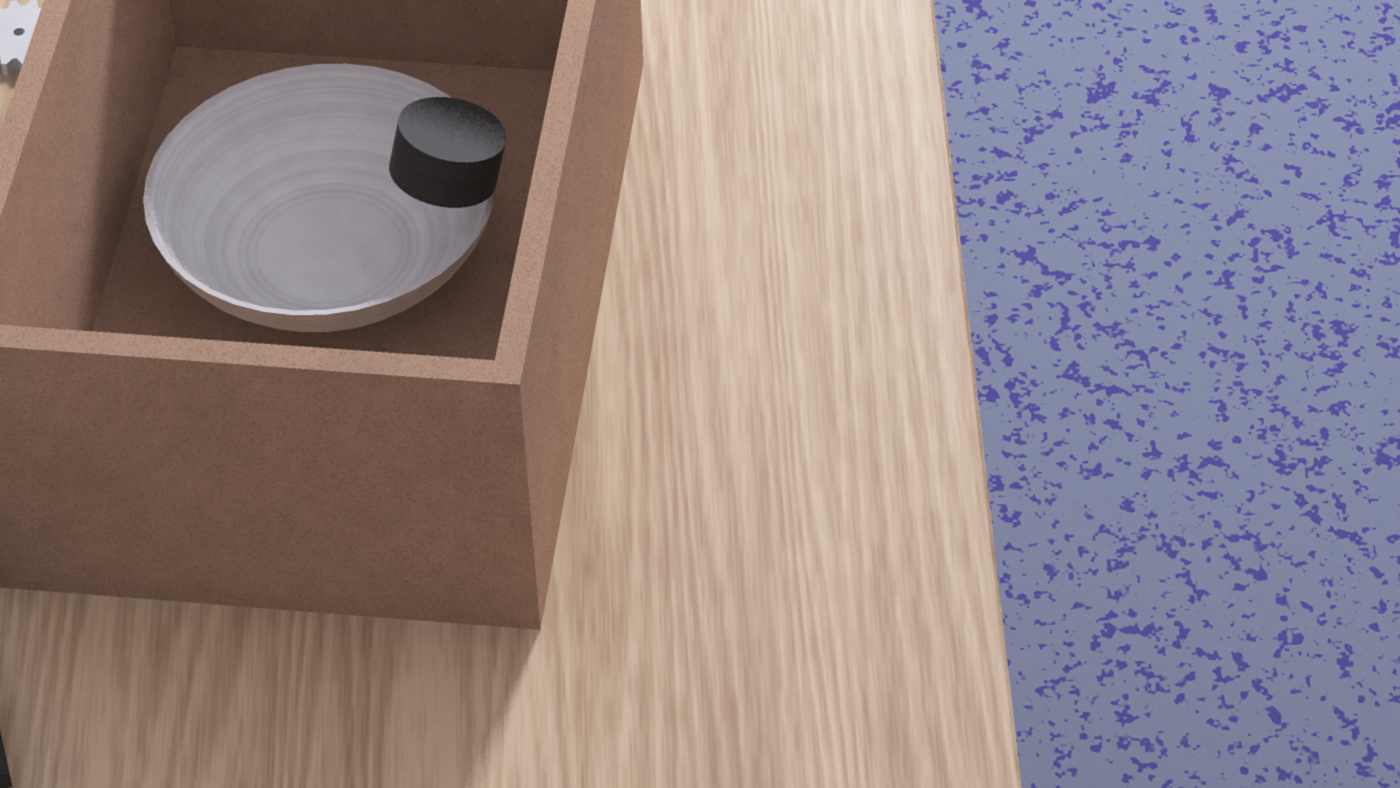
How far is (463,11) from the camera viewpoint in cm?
204.3

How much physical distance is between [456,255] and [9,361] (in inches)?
10.52

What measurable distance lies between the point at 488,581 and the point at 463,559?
1.8cm

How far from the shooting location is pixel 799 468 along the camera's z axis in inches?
74.22

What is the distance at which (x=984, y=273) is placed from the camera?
115.04 inches

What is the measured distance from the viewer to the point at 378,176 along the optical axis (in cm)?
200.7

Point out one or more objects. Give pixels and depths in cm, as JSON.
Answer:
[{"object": "bowl", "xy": [303, 202], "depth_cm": 200.1}]

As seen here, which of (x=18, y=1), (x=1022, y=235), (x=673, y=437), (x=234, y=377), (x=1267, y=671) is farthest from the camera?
(x=1022, y=235)

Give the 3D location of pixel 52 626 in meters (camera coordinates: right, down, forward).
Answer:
(-0.300, 0.108, 1.831)

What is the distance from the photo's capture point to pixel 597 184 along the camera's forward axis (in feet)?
6.285

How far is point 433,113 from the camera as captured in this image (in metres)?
1.928

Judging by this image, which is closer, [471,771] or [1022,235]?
[471,771]

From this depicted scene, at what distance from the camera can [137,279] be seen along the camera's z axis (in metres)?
1.974

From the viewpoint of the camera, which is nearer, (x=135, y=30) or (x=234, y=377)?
(x=234, y=377)

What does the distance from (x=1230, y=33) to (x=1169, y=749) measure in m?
0.700

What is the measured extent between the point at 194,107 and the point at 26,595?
32.6 centimetres

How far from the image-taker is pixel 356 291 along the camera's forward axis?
1959 millimetres

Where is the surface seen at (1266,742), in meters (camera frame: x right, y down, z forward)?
(0.378, 0.232, 2.631)
